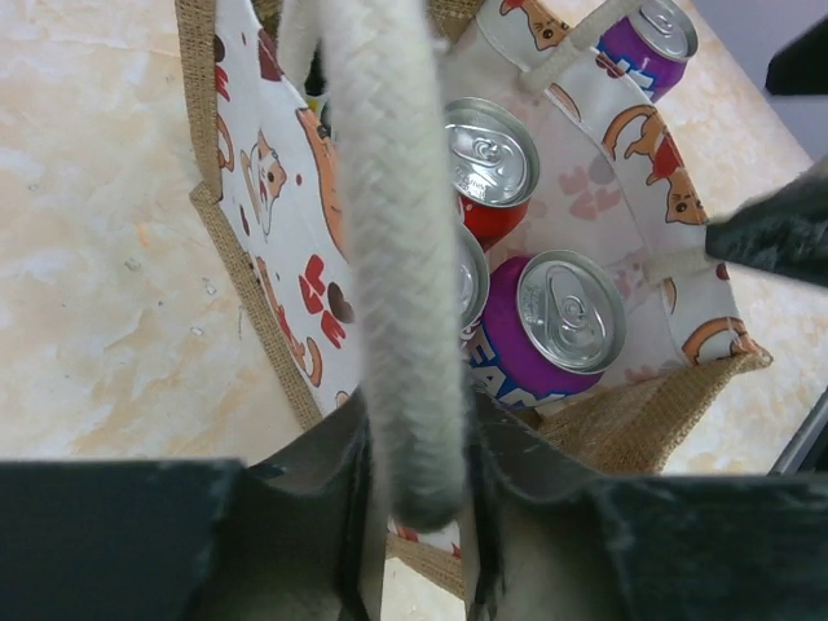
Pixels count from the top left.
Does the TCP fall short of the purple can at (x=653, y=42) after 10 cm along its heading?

yes

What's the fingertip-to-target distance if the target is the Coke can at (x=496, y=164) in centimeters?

roughly 10.8 cm

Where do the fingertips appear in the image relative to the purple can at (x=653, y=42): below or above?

below

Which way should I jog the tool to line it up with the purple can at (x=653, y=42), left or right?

right

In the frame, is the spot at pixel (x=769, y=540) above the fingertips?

no

